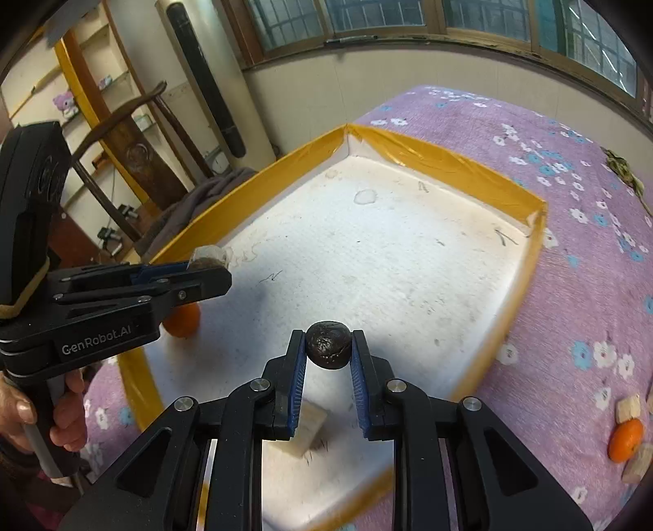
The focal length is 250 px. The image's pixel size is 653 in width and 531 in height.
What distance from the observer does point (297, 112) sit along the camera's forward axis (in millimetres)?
1480

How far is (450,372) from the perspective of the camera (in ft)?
0.427

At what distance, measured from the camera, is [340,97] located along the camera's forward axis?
1.214m

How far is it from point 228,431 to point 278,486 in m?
0.102

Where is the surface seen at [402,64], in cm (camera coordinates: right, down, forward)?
(37.1, -99.3, 84.7)

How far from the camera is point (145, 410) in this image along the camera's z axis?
0.118 metres

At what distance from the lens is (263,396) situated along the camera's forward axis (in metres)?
0.071

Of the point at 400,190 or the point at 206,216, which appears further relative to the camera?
the point at 400,190

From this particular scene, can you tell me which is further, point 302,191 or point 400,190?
point 302,191

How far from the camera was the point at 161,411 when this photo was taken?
0.422 feet

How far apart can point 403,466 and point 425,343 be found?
109 millimetres

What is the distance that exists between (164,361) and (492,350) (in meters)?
0.233

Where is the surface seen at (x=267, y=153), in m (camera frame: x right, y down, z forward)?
(-0.445, -0.918, 1.757)

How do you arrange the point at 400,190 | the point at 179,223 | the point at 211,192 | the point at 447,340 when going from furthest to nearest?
1. the point at 211,192
2. the point at 179,223
3. the point at 400,190
4. the point at 447,340

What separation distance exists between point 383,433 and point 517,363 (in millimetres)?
120

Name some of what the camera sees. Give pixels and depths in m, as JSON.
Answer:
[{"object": "tray", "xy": [408, 261], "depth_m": 0.181}, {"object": "dark fruit", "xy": [328, 345], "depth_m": 0.109}]

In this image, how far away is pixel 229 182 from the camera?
0.759 m

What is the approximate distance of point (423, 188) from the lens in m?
0.222
